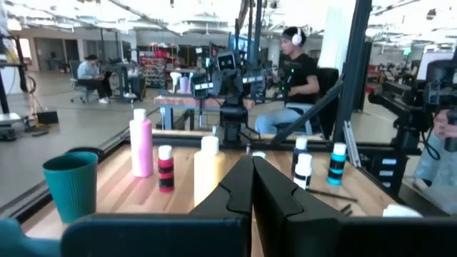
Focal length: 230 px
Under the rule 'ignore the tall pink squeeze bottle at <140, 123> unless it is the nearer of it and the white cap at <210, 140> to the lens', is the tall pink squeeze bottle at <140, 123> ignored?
yes
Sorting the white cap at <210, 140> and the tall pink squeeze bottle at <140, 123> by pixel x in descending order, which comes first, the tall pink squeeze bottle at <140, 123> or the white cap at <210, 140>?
the white cap
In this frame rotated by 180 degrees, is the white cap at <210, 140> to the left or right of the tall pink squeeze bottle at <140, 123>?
left
